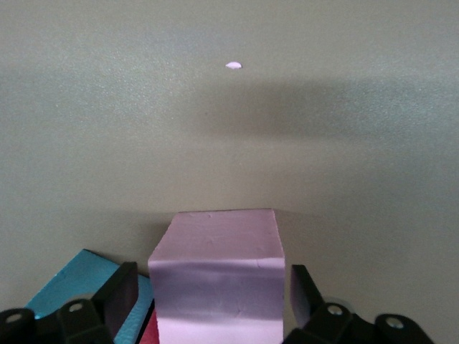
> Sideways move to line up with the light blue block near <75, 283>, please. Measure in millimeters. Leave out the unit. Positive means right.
-82
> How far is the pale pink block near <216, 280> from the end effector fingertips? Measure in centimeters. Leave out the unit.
3.9
